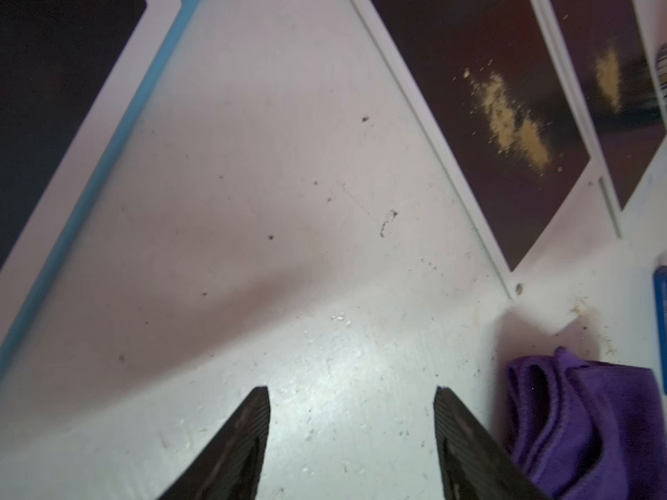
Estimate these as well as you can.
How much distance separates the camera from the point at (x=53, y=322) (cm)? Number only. 10.5
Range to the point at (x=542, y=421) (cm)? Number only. 18.4
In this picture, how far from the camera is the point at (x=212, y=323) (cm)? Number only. 12.5
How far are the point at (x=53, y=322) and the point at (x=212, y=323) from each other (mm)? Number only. 51
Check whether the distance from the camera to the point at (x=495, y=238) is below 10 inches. Yes.
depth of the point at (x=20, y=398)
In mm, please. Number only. 102
